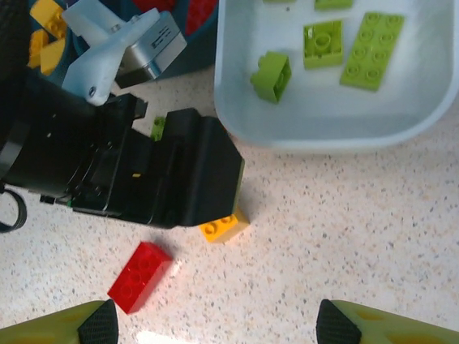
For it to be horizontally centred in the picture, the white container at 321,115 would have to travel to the left.
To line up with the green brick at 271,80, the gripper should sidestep right.
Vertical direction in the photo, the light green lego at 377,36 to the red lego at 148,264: down.
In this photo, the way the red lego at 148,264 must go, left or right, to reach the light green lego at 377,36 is right.
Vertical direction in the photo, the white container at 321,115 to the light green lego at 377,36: up.
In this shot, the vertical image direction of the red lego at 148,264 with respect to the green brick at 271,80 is down.
